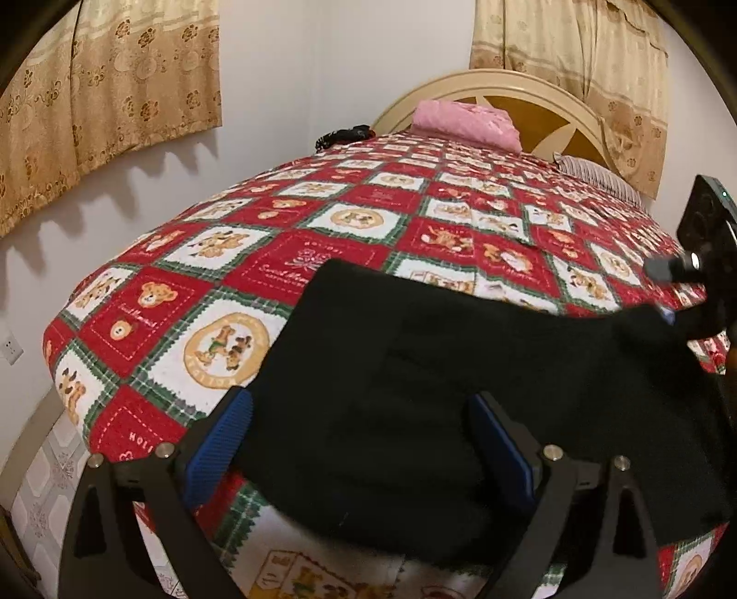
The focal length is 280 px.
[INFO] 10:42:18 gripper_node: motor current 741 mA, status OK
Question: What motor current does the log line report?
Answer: 741 mA

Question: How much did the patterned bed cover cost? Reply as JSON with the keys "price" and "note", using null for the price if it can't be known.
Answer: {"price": null, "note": "The photo doesn't show what the bed cover cost, so I can't tell."}

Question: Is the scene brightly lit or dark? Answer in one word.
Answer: Bright

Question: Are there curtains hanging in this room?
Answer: Yes, patterned curtains.

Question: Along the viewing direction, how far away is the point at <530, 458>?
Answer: 63 millimetres

